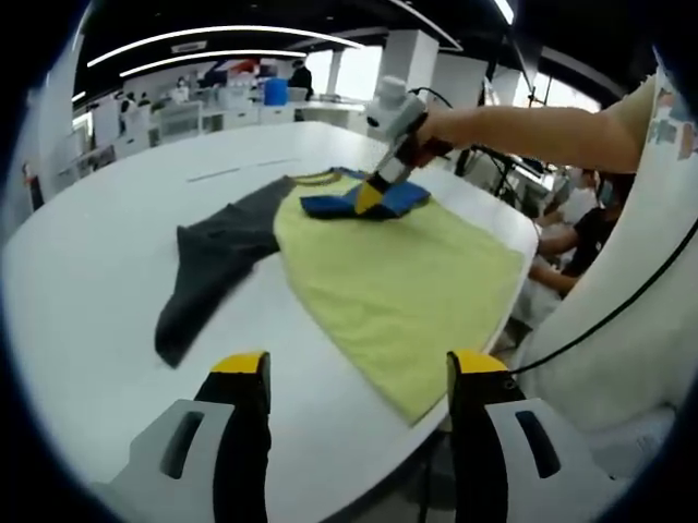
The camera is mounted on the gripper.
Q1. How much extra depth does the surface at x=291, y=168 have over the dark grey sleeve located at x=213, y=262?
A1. approximately 27.2 cm

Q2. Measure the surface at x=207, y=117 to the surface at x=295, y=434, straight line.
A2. approximately 258.4 cm

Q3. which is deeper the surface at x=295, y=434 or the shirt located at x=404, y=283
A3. the shirt located at x=404, y=283

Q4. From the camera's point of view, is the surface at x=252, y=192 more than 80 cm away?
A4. no

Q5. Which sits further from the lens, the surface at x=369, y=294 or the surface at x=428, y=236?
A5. the surface at x=428, y=236

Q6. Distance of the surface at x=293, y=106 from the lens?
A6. approximately 221.3 cm

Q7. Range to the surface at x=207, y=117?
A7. approximately 162.2 cm

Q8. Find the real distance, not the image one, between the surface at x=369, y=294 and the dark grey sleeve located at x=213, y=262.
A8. approximately 17.3 cm

